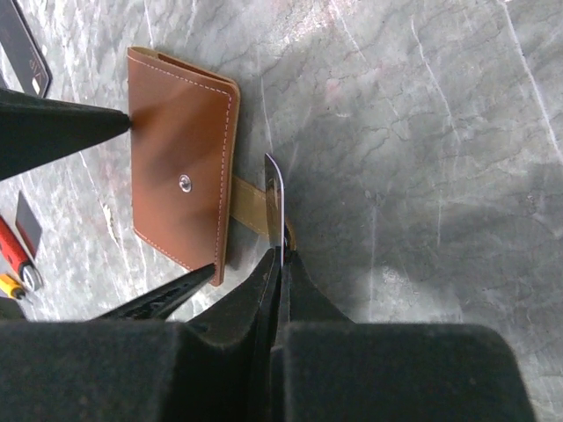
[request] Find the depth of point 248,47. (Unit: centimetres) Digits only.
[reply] 15.6
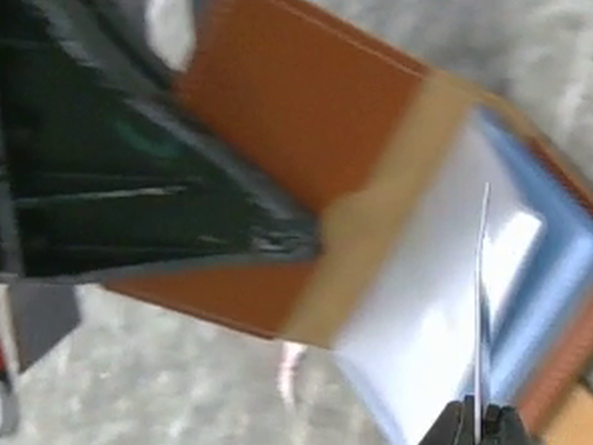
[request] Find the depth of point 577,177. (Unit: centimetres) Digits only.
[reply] 22.9
